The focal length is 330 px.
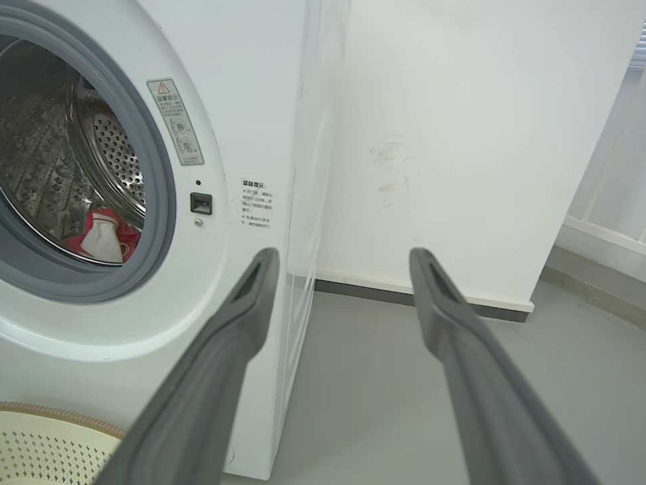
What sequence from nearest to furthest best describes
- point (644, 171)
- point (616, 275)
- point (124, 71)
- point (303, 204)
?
point (124, 71) → point (303, 204) → point (644, 171) → point (616, 275)

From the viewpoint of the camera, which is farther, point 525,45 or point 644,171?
point 644,171

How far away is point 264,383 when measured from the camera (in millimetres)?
440

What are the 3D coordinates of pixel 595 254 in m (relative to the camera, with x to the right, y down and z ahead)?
(1.193, 0.051, 1.379)

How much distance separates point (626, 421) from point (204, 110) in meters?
1.059

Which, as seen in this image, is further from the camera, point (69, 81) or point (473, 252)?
point (473, 252)

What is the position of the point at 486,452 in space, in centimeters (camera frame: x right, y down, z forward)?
(3.1, 4.0, 6.1)

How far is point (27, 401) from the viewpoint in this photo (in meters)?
0.529

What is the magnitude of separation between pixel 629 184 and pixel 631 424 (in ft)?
3.087

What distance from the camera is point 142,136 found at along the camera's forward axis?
33.8 centimetres

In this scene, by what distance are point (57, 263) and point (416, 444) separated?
2.279 feet

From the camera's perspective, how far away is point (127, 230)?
2.154 ft

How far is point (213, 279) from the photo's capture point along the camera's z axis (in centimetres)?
38.8

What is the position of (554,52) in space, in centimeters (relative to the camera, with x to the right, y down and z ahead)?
(54.9, -45.1, 74.5)

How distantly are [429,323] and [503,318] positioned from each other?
1.114 metres

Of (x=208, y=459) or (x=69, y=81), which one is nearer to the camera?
(x=208, y=459)

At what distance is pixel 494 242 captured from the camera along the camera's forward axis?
3.116ft

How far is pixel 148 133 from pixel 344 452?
0.614 m

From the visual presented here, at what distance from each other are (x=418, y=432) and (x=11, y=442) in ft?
2.249

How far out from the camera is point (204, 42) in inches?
10.96

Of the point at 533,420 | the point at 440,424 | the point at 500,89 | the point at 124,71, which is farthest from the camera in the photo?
the point at 500,89

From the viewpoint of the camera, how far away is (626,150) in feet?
3.885

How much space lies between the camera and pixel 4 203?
0.498 m
